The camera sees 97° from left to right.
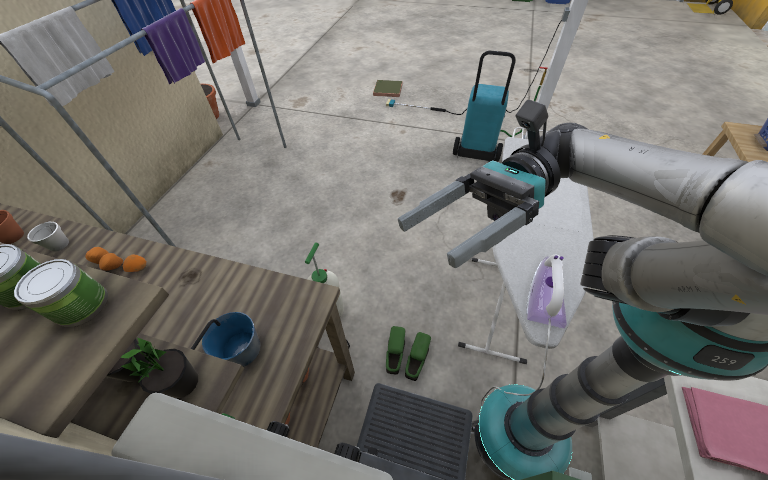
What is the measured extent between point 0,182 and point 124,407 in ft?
6.825

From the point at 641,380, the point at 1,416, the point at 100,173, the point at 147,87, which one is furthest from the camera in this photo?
the point at 147,87

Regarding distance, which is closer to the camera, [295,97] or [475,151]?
[475,151]

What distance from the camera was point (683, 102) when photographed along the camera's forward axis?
11.678ft

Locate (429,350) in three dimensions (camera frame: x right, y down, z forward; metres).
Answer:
(0.263, 0.638, 1.962)

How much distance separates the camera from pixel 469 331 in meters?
2.029

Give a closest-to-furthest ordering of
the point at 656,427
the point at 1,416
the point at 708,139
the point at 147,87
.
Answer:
the point at 1,416
the point at 656,427
the point at 147,87
the point at 708,139

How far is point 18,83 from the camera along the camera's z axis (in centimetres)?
137.9

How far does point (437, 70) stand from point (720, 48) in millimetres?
3670

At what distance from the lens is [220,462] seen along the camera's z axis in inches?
13.78

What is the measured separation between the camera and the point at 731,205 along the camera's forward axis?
0.272 m

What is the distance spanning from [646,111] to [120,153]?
15.527 feet

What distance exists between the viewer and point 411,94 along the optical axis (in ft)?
12.447

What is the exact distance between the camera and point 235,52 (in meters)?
3.276

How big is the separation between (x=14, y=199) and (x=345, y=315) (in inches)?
77.67

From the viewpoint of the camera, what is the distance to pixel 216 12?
7.101 ft

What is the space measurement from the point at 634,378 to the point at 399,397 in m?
0.910

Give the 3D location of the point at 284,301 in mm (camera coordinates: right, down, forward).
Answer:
(-349, 215, 1191)

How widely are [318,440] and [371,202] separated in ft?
5.681

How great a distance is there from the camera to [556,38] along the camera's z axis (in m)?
4.650

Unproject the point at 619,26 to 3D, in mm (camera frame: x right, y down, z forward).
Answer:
(3368, -3054, 4860)

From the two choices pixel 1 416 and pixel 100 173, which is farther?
pixel 100 173

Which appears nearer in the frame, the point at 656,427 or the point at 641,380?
the point at 641,380
